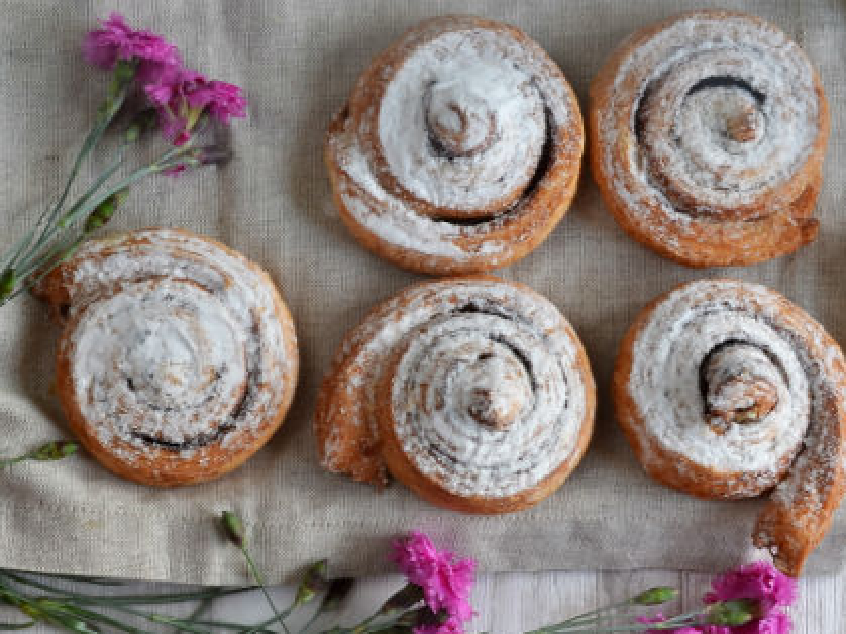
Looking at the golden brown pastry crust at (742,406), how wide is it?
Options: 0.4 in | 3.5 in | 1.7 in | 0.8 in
3.5 in
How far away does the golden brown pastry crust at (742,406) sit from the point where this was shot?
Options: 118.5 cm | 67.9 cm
67.9 cm
